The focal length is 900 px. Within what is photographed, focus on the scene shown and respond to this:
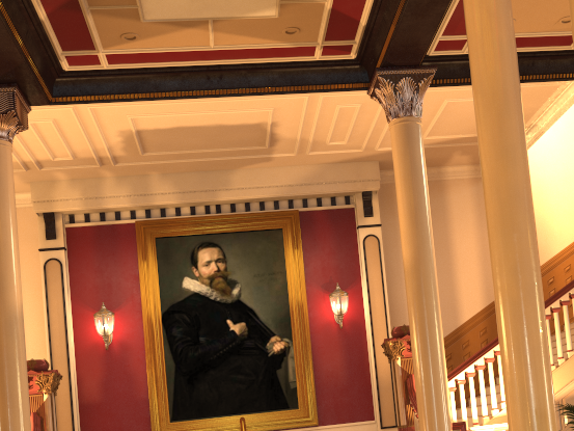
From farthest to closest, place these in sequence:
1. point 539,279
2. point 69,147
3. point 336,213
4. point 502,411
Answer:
point 336,213 → point 69,147 → point 502,411 → point 539,279

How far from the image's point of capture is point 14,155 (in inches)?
507

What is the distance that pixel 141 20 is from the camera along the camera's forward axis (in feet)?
30.1

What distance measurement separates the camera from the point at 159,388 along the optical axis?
13.8m

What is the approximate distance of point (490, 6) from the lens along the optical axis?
677cm

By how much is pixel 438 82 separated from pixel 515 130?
4.08m

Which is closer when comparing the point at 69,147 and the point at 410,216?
the point at 410,216

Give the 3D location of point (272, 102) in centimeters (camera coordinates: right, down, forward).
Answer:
(-18, -138, 1181)

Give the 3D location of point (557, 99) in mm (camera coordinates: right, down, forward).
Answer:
(3686, -1583, 12448)

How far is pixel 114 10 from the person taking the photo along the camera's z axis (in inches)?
353

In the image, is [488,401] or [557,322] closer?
[557,322]

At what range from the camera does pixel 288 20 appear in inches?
370

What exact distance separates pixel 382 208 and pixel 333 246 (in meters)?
1.12

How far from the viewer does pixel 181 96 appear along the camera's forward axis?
1033 centimetres

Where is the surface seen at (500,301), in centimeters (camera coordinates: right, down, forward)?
(154, 60, 634)

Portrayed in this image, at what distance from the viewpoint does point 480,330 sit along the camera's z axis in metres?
14.6

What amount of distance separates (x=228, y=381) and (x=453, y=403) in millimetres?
4502

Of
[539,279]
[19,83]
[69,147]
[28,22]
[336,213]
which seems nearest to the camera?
[539,279]

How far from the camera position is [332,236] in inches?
576

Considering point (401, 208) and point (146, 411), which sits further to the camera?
point (146, 411)

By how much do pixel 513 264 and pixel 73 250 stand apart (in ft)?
30.8

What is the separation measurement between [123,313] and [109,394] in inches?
49.5

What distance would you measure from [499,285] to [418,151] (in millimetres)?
3699
